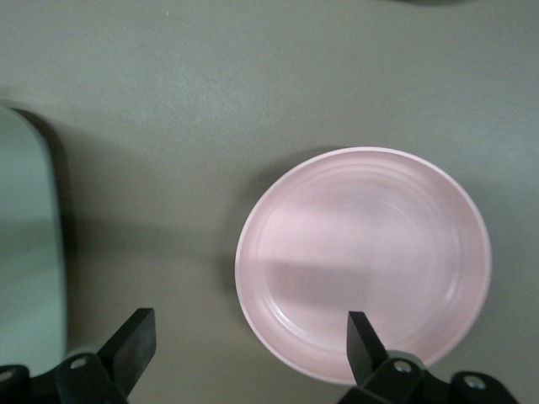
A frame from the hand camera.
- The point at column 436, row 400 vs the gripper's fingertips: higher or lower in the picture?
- lower
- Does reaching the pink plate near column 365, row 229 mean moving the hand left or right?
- right
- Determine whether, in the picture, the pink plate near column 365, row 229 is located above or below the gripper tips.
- above
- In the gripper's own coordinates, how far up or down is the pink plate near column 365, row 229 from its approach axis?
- 3 cm up
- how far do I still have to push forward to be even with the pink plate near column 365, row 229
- about 11 cm
